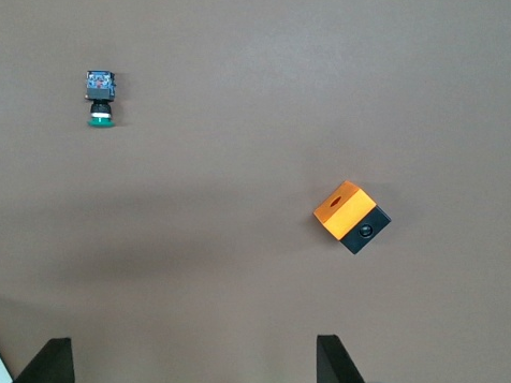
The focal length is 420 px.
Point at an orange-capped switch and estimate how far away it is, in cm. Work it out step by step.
Position in the image: (350, 212)
Edges: (330, 195), (373, 237)
Size in pixels = sqrt((373 - 330)**2 + (237 - 195)**2) = 60 px
Real size ~ 8.9 cm
Distance = focal length * real size / size in pixels = 420 * 8.9 / 60 = 62.3 cm
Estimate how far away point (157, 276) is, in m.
0.679
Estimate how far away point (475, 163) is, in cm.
63.1
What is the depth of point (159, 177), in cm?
64.7
